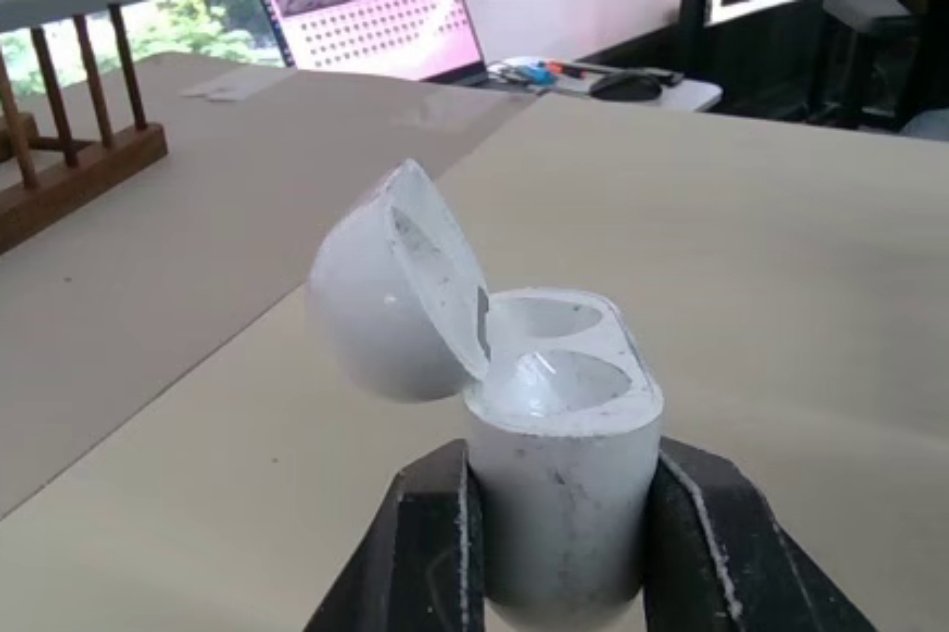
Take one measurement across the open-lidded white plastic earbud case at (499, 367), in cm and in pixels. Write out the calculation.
Real size ≈ 4.9 cm
Opposite edges: (382, 181), (638, 588)
Size in pixels = √((638 − 382)² + (588 − 181)²) = 481 px
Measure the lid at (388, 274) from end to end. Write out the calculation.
Real size ≈ 2.1 cm
Opposite edges: (349, 210), (460, 392)
Size in pixels = √((460 − 349)² + (392 − 210)²) = 213 px
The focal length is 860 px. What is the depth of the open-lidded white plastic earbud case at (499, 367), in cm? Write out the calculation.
Depth = focal length × real size ÷ size in pixels = 860 × 4.9 ÷ 481 = 8.8 cm
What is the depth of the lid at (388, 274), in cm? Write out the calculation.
Depth = focal length × real size ÷ size in pixels = 860 × 2.1 ÷ 213 = 8.5 cm
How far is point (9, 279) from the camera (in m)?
0.41
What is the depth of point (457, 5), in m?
1.18
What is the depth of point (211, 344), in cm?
35.9
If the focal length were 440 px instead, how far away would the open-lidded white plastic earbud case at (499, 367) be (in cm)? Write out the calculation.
Depth = focal length × real size ÷ size in pixels = 440 × 4.9 ÷ 481 = 4.5 cm
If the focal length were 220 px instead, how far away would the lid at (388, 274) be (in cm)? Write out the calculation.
Depth = focal length × real size ÷ size in pixels = 220 × 2.1 ÷ 213 = 2.2 cm
